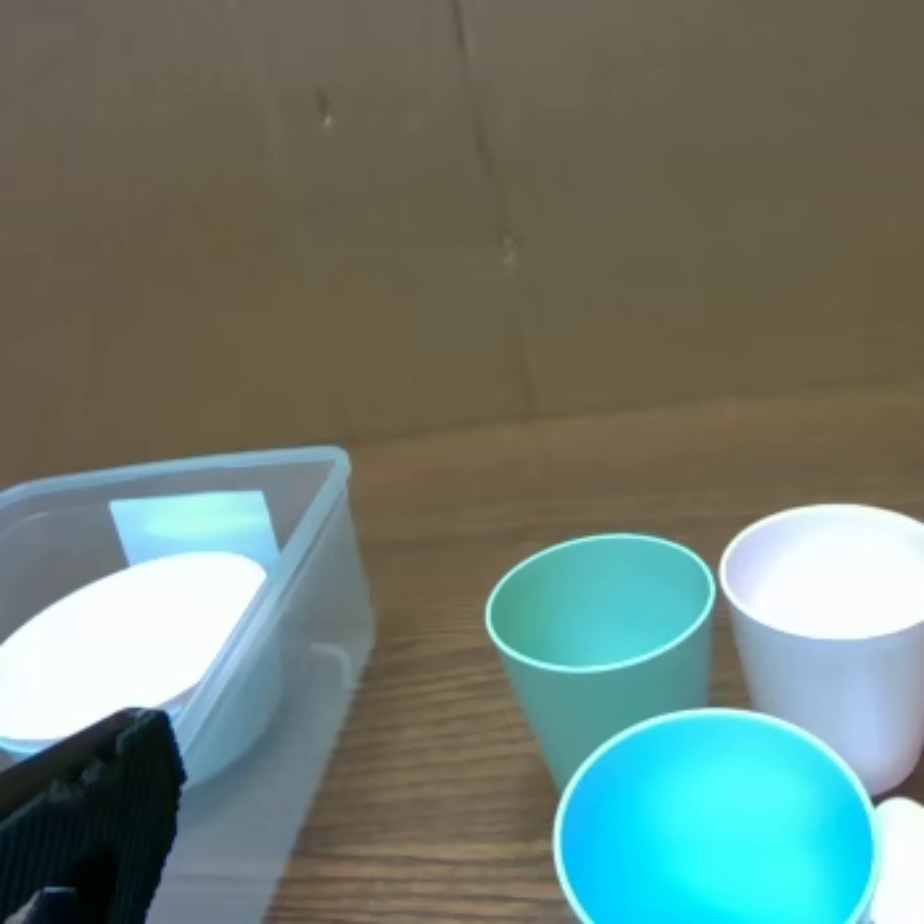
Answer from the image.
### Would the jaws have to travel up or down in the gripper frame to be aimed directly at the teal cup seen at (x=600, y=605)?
down

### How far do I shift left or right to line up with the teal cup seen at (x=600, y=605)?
0.9 centimetres to the right

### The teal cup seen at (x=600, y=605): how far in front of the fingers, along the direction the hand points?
20.4 centimetres

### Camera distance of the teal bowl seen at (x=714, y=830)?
24.2 centimetres

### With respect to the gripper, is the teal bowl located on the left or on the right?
right

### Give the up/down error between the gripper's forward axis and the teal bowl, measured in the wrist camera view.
12.9 centimetres down

